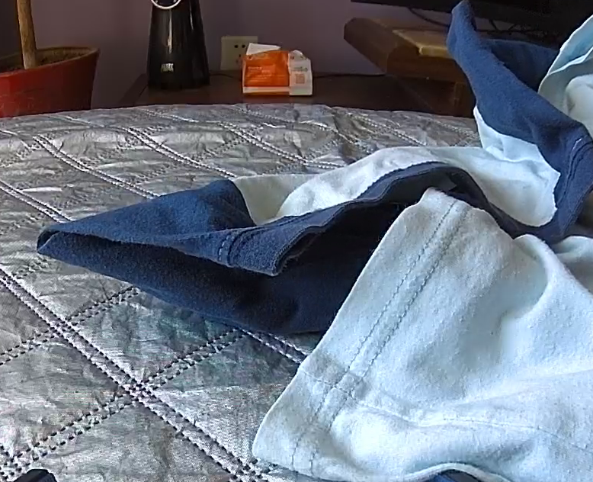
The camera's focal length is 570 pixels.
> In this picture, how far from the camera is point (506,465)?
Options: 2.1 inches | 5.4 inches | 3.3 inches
5.4 inches
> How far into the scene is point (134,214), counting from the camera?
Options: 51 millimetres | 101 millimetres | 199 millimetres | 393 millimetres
199 millimetres
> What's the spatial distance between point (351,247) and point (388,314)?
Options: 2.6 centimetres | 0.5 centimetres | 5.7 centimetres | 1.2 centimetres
2.6 centimetres
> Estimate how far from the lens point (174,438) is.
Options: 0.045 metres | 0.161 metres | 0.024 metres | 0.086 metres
0.161 metres
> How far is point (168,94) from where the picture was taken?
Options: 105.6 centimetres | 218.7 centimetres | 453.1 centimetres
105.6 centimetres
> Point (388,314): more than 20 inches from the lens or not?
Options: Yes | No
No
